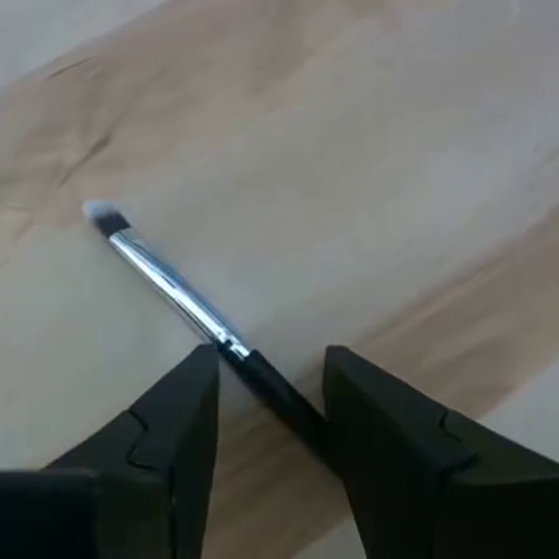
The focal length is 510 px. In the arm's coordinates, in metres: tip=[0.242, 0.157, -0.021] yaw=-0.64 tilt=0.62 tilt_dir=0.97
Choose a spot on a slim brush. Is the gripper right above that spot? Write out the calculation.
Slim brush: pixel (179, 295)
Where the gripper would land: (274, 371)
Error right in the image ≈ -0.020 m
Error up in the image ≈ 0.014 m
Image right, in the arm's axes = (cos(yaw), sin(yaw)) = (cos(-0.64), sin(-0.64)) = (0.802, -0.597)
Image up, in the arm's axes = (-sin(yaw), cos(yaw)) = (0.597, 0.802)
Move = error right × image right + error up × image up = -0.020 × (0.802, -0.597) + 0.014 × (0.597, 0.802) = (-0.008, 0.023) m
Target = tip + move = (0.242, 0.157) + (-0.008, 0.023) = (0.234, 0.180) m
Distance to move = √((-0.008)² + 0.023²) = 0.024 m
Lined up (within 0.02 m)? 0.024 ≥ 0.02, so no
